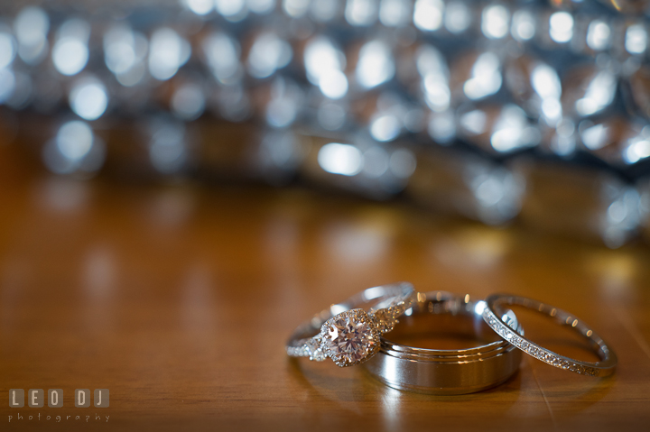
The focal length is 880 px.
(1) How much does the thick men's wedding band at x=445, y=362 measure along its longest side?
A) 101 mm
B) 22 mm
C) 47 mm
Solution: B) 22 mm
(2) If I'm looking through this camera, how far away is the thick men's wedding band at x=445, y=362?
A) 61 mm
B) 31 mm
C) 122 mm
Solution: C) 122 mm
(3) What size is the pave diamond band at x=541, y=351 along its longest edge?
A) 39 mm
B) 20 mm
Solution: B) 20 mm
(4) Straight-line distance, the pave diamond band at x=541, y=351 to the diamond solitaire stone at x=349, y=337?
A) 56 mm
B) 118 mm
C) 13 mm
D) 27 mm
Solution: D) 27 mm
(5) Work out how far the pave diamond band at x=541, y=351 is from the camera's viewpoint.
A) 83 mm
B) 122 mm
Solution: B) 122 mm
